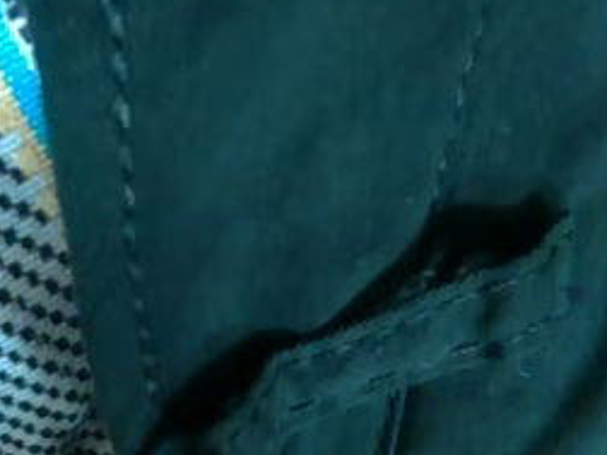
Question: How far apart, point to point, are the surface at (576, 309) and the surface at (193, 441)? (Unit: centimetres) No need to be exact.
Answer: 6 cm

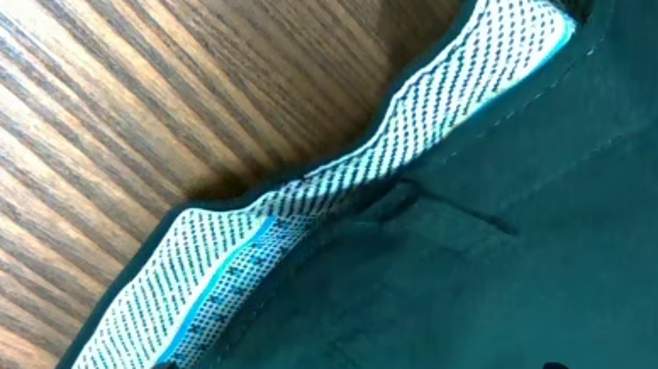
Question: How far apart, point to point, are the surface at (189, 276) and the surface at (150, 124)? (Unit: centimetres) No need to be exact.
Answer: 4 cm

